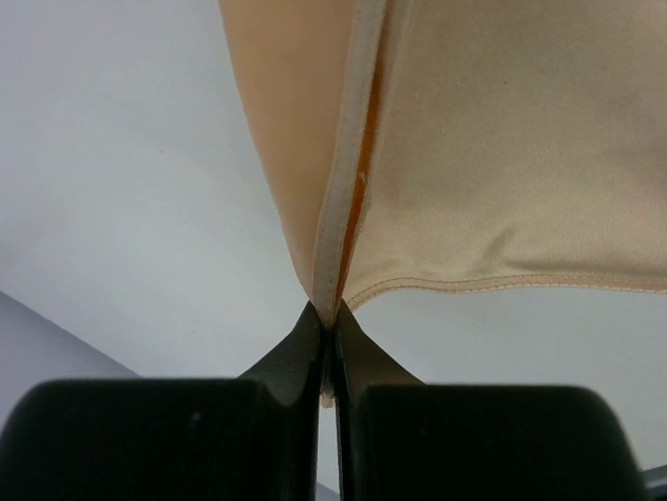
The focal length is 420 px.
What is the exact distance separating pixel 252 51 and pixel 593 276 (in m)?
0.15

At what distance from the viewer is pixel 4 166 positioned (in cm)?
30.7

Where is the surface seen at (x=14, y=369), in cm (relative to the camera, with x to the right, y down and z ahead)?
(-42.8, 15.9, 55.0)

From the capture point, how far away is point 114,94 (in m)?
0.20

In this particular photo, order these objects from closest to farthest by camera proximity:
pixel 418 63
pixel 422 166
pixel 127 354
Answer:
pixel 418 63
pixel 422 166
pixel 127 354

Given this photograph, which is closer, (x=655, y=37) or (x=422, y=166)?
(x=655, y=37)

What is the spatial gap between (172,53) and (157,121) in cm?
4.0

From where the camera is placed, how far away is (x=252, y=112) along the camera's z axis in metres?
0.17

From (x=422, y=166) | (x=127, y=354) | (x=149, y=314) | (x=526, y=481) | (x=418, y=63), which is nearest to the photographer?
(x=526, y=481)

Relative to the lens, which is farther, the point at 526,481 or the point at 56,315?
the point at 56,315

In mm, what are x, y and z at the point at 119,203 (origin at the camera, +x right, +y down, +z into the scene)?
(-138, -30, 267)

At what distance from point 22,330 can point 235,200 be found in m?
0.56

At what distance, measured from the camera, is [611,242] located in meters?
0.14

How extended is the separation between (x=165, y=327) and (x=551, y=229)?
13.46 inches

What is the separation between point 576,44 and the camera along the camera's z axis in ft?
0.34

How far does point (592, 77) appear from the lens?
0.11 metres

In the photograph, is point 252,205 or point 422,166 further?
point 252,205

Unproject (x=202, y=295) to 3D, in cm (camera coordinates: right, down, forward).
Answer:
(-9.6, 3.3, 30.3)

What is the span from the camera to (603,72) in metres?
0.11

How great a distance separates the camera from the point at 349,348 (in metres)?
0.10

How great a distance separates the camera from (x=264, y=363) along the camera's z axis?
0.09 m

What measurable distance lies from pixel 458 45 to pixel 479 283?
0.10m

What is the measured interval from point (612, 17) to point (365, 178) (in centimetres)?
8.4
